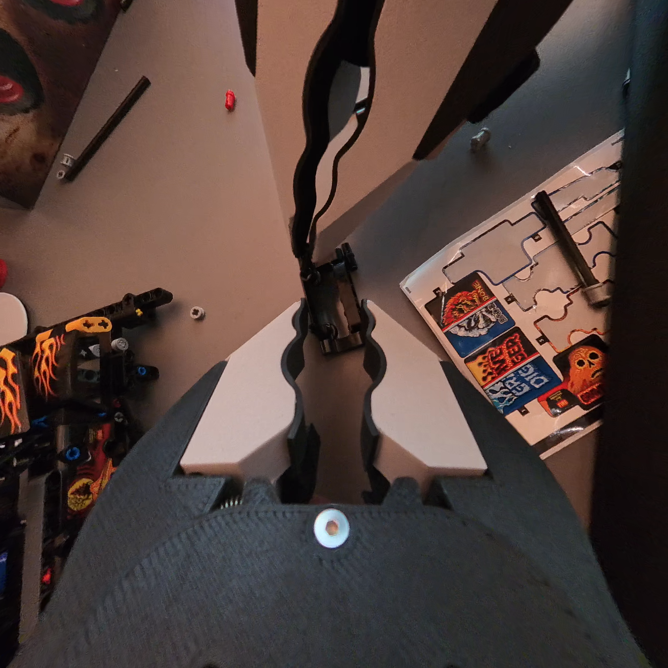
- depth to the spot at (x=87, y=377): 15.0 cm
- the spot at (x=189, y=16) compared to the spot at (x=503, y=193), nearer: the spot at (x=503, y=193)
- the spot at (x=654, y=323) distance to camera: 11.4 cm
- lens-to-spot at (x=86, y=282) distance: 19.4 cm
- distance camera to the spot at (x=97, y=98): 21.7 cm
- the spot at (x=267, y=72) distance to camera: 8.9 cm
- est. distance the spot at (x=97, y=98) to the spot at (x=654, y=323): 37.6 cm
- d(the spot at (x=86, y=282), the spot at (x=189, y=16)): 21.3 cm
